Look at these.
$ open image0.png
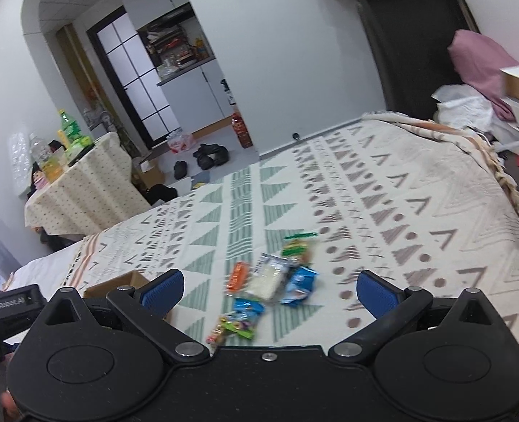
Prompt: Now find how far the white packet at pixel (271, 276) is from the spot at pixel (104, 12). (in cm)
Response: Around 369.3 cm

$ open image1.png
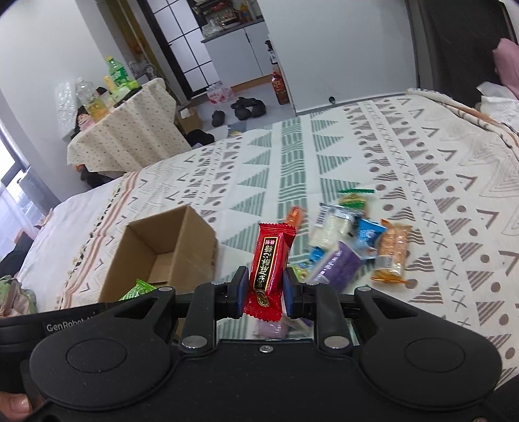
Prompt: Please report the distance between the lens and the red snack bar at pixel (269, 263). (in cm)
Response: Around 13.4 cm

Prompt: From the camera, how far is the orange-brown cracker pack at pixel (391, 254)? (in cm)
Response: Around 27.0 cm

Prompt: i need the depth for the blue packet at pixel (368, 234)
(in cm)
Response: Around 29.6 cm

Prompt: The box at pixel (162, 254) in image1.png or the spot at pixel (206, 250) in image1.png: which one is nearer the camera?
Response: The spot at pixel (206, 250) in image1.png

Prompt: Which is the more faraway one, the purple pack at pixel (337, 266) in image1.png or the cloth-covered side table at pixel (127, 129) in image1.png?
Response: The cloth-covered side table

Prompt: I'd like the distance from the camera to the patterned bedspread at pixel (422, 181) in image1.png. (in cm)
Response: Around 35.3 cm

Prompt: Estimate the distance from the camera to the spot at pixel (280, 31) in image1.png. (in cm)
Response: Around 120.3 cm

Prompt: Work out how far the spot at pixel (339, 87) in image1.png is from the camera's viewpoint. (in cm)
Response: Around 142.9 cm

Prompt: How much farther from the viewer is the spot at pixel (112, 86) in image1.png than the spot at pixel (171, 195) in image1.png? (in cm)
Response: Around 31.8 cm

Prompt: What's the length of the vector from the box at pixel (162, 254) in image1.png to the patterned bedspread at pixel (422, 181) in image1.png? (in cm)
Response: Around 49.9 cm

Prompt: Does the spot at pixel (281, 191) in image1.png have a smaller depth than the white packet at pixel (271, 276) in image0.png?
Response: No

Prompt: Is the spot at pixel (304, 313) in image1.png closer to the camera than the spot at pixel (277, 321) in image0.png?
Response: Yes

